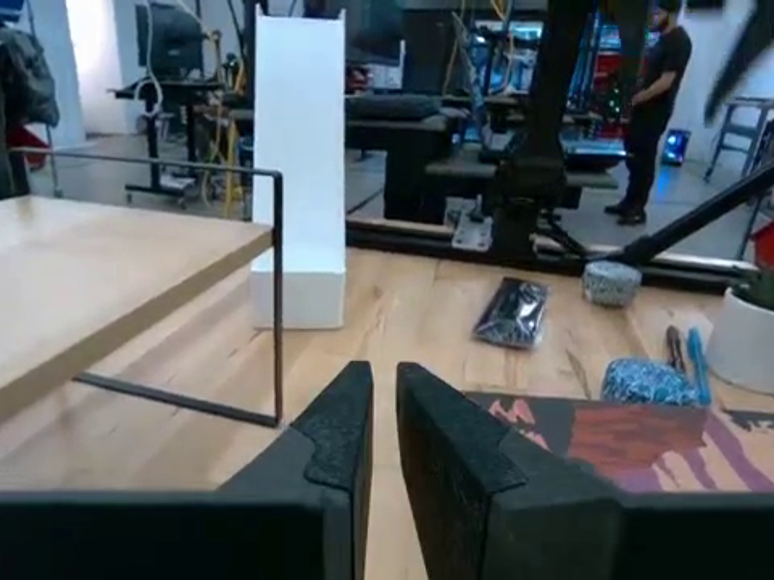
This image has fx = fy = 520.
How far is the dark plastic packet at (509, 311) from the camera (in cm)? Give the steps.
Actual size: about 5.6 cm
Endpoints: (488, 307), (541, 319)
Apparent size = sqrt((541 - 488)^2 + (319 - 307)^2) = 54 px
Depth = focal length * actual size / apparent size = 520 * 5.6 / 54 = 53.9 cm
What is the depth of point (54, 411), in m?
0.384
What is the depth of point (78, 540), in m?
0.035
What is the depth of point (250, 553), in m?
0.035
